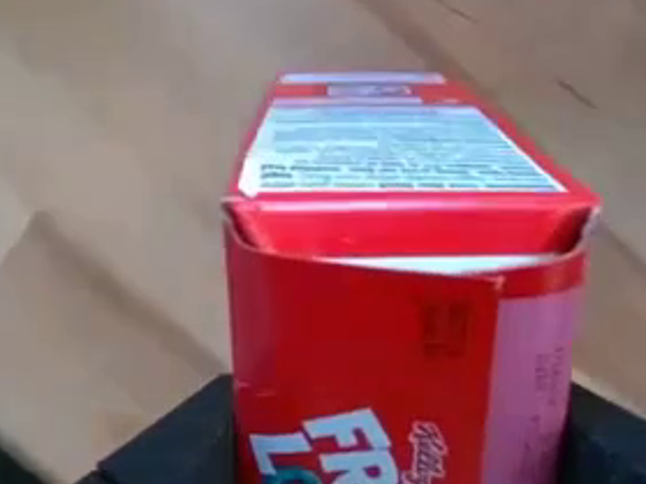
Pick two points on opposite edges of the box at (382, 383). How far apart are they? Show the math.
True size: about 3.6 cm
Endpoints: (237, 383), (568, 383)
Apparent size = 568 - 237 = 331 px
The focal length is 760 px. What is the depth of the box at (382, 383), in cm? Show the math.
Depth = focal length * true size / apparent size = 760 * 3.6 / 331 = 8.3 cm
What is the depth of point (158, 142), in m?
0.25
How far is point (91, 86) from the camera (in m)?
0.25
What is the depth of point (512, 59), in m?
0.22
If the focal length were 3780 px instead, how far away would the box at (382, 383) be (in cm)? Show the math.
Depth = focal length * true size / apparent size = 3780 * 3.6 / 331 = 41.1 cm
